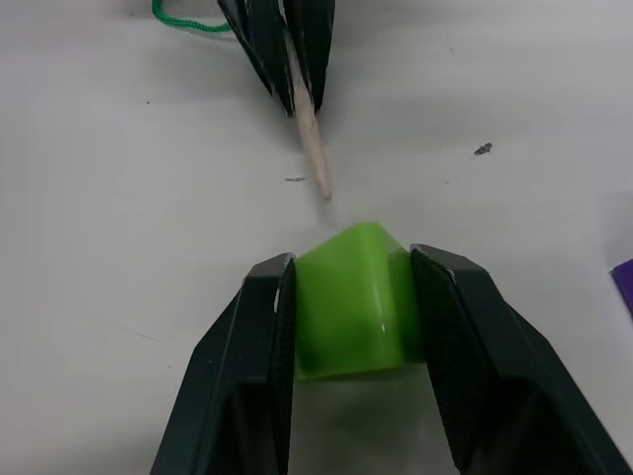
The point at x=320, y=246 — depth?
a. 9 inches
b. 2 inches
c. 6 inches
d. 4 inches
d.
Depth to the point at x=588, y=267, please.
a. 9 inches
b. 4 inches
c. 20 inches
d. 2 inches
b.
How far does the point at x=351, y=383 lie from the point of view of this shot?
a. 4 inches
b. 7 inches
a.
